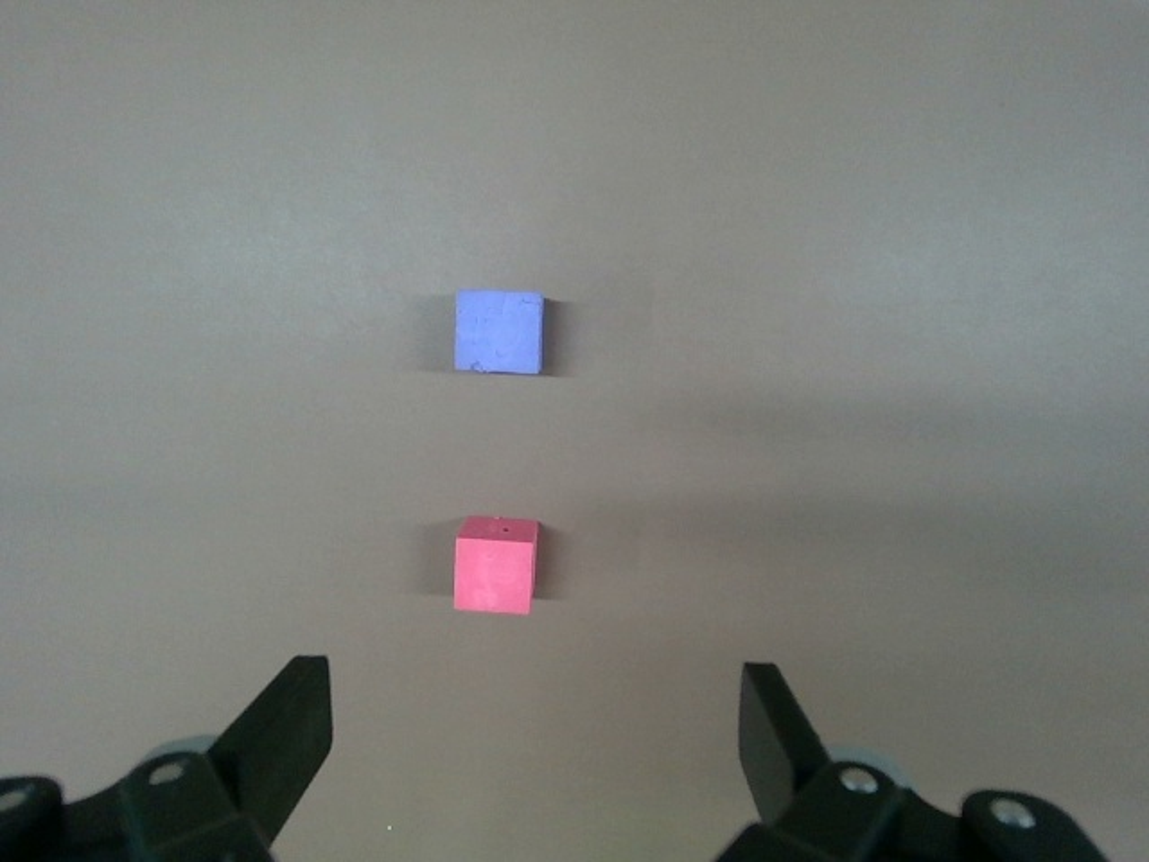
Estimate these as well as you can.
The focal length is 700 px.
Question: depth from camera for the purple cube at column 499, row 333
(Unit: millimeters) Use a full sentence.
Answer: The z-distance from the camera to the purple cube at column 499, row 333 is 511mm.

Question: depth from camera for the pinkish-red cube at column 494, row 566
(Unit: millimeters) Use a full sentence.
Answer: The z-distance from the camera to the pinkish-red cube at column 494, row 566 is 538mm.

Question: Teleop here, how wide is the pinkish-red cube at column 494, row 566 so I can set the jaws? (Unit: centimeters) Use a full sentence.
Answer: The pinkish-red cube at column 494, row 566 measures 6.4cm across.

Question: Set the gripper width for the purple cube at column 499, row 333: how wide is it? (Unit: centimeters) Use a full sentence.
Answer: The span of the purple cube at column 499, row 333 from edge to edge is 6.4cm.

